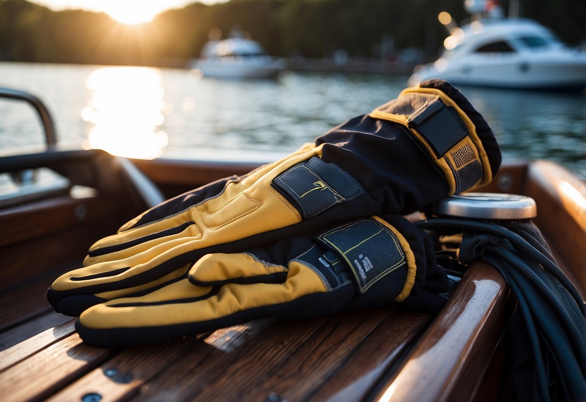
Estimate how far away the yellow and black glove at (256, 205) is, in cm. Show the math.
Edges: (45, 294), (487, 123)
Actual size ≈ 35.3 cm
Apparent size = √((487 - 45)² + (294 - 123)²) = 474 px
Focal length ≈ 720 px
Depth = focal length × actual size / apparent size = 720 × 35.3 / 474 = 53.6 cm
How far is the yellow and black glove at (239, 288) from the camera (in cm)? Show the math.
Edges: (77, 318), (447, 276)
Actual size ≈ 24.4 cm
Apparent size = √((447 - 77)² + (318 - 276)²) = 372 px
Depth = focal length × actual size / apparent size = 720 × 24.4 / 372 = 47.2 cm
